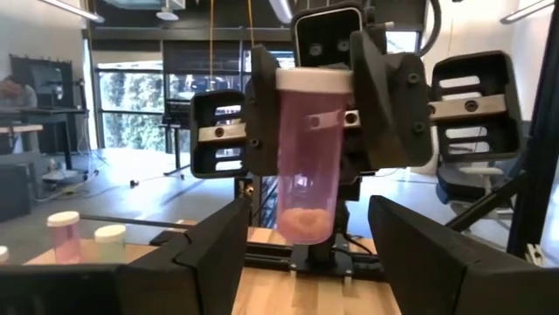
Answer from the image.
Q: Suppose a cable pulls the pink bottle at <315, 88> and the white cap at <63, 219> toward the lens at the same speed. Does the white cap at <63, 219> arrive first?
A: no
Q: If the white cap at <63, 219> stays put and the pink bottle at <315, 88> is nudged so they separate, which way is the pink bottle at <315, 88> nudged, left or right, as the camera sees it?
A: right
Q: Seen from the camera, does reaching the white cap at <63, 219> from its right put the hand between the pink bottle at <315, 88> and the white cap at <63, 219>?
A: yes
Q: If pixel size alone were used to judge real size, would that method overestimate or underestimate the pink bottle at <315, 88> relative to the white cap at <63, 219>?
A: overestimate
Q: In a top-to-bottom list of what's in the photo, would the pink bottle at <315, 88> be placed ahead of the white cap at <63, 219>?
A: yes
